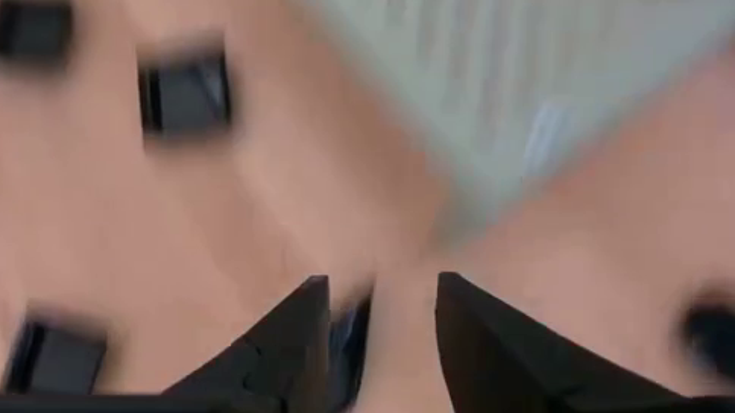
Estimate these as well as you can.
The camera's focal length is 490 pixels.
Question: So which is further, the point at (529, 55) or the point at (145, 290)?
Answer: point at (145, 290)

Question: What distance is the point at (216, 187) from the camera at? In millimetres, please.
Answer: 316

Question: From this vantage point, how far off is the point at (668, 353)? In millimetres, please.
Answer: 286

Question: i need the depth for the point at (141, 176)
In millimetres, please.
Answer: 320

